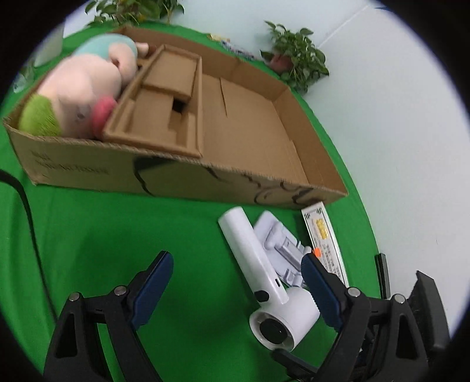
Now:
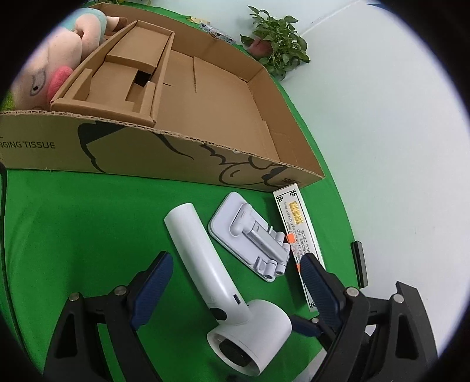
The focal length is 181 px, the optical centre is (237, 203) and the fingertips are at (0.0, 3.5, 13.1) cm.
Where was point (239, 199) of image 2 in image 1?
[272, 217]
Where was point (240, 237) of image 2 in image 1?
[272, 251]
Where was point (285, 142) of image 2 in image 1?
[311, 162]
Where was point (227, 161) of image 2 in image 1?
[262, 186]
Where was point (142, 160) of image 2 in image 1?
[188, 186]
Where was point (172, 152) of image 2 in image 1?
[216, 180]
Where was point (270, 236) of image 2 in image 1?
[298, 251]
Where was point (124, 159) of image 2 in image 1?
[172, 185]
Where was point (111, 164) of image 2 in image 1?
[159, 188]
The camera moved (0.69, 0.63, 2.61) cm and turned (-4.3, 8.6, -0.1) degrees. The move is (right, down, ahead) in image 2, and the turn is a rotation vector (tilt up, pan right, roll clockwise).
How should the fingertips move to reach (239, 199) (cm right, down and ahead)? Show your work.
Same point in image 1: (272, 217)
Lens distortion: small
Without the rotation = (272, 217) rotated by (4.3, -8.6, 0.1) degrees = (244, 203)
Parallax in x = 244 - 239 = 5 px, too small to triangulate
Depth by eye ≈ 20.8 cm
Right of the camera = (x - centre x) · depth / focal length = (239 - 237) · 20.8 / 181 = 0.2 cm
Down from the camera = (y - centre y) · depth / focal length = (199 - 203) · 20.8 / 181 = -0.5 cm
Offset = (right, down, depth) - fingertips = (0.2, -0.5, 20.8) - (0.0, 3.5, 13.1) = (0.2, -4.0, 7.7) cm
Would the fingertips close on that exact spot? no
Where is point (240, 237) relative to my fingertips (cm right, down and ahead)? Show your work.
Same point in image 1: (272, 251)
Lens distortion: small
Without the rotation = (272, 251) rotated by (4.3, -8.6, 0.1) degrees = (244, 236)
Parallax in x = 244 - 240 = 4 px, too small to triangulate
Depth by eye ≈ 19.1 cm
Right of the camera = (x - centre x) · depth / focal length = (240 - 237) · 19.1 / 181 = 0.3 cm
Down from the camera = (y - centre y) · depth / focal length = (237 - 203) · 19.1 / 181 = 3.6 cm
Offset = (right, down, depth) - fingertips = (0.3, 3.6, 19.1) - (0.0, 3.5, 13.1) = (0.3, 0.1, 6.0) cm
Would the fingertips close on that exact spot? no
